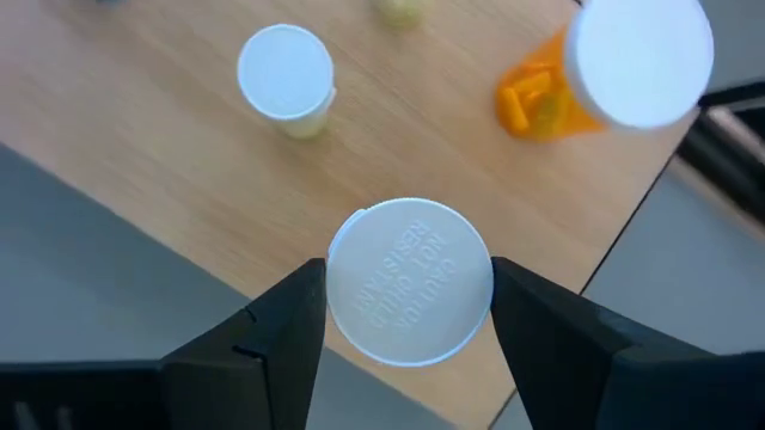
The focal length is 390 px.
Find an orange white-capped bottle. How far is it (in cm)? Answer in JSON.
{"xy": [617, 73], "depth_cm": 11.3}
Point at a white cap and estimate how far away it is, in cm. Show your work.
Pixel: (410, 275)
Edges: (409, 198), (409, 366)
Size in the image = 366 - 198 = 168 px
Actual size: about 4.3 cm
Distance = focal length * actual size / size in the image = 390 * 4.3 / 168 = 10.0 cm
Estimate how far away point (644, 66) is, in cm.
11.3
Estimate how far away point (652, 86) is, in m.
0.113
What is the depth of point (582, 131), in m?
0.145
